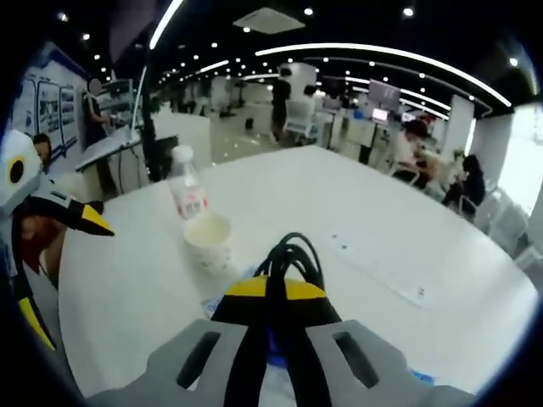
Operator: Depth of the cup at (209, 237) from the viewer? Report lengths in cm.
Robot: Roughly 22.8 centimeters.
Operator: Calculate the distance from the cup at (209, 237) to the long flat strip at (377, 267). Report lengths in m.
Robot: Roughly 0.302 meters.
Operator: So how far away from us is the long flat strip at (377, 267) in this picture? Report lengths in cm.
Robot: It's 28.8 centimeters away.
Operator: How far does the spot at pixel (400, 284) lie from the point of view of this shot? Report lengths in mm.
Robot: Depth: 249 millimeters.
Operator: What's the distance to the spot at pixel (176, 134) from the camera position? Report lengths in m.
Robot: About 1.607 meters from the camera.
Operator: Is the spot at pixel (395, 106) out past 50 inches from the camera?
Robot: yes
